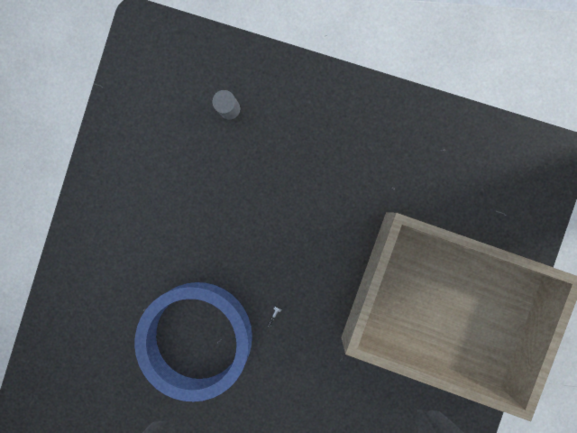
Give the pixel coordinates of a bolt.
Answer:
[277, 309]

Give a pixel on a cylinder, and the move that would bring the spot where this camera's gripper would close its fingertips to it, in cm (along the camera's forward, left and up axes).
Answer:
[226,105], offset (21.9, 5.3, 15.6)

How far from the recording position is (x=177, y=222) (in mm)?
383

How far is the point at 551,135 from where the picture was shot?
367 mm

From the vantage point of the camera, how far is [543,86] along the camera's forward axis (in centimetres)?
36.7

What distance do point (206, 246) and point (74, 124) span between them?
0.160 metres

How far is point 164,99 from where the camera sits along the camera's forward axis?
382mm

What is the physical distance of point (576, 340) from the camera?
0.369m

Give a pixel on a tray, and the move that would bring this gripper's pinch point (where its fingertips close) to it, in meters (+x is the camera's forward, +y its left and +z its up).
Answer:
(460,315), offset (0.235, -0.144, -0.019)

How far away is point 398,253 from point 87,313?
0.279 m

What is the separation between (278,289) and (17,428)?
10.58 inches

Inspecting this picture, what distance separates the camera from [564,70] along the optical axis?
0.365 m

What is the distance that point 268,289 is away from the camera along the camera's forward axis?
38.0cm

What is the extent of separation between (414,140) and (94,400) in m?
0.364

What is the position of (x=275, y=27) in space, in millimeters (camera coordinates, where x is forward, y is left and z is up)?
(376, 11, 163)

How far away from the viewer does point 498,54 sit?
368 millimetres

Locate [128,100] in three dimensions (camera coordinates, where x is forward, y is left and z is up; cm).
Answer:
(38.3, 14.1, 10.2)
